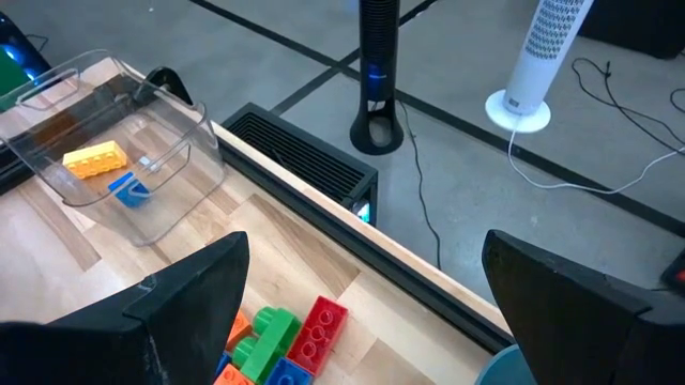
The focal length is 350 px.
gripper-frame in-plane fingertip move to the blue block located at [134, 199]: 0.221 m to the left / 0.077 m down
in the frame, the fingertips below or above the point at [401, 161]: below
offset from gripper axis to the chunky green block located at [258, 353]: 0.083 m to the left / 0.185 m down
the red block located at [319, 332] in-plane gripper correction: 0.031 m to the left / 0.183 m down
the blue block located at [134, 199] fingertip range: 0.328 m
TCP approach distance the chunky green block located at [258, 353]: 0.137 m
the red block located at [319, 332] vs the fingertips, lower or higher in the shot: lower
